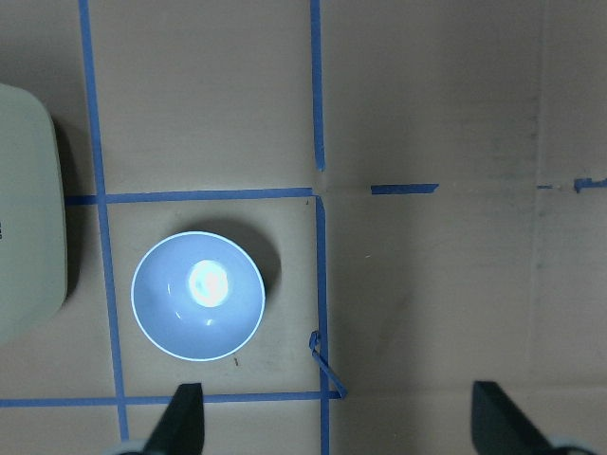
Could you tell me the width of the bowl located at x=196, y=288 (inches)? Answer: Something like 5.4 in.
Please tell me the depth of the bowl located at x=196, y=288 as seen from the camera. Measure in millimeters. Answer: Around 491 mm.
